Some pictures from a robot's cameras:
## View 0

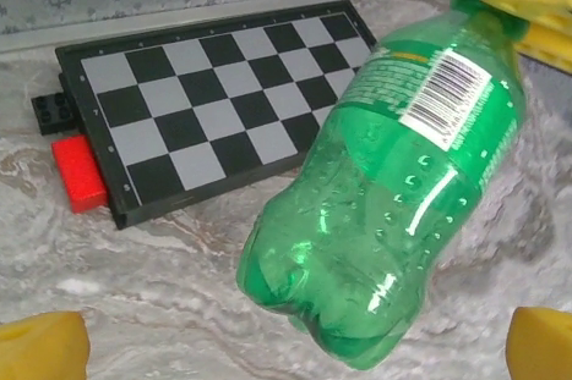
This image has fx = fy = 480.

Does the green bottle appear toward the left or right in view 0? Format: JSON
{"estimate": "right"}
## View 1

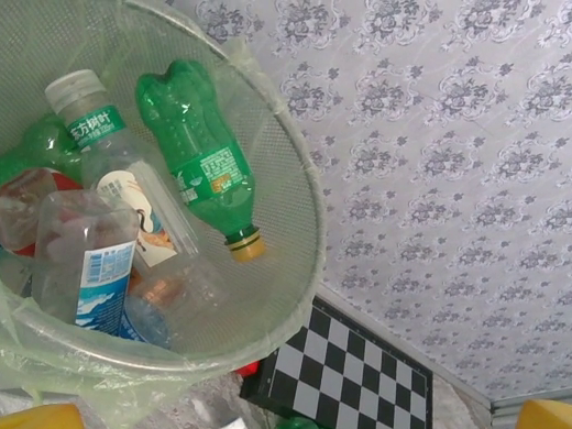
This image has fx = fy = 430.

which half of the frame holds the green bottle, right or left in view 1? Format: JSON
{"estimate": "left"}
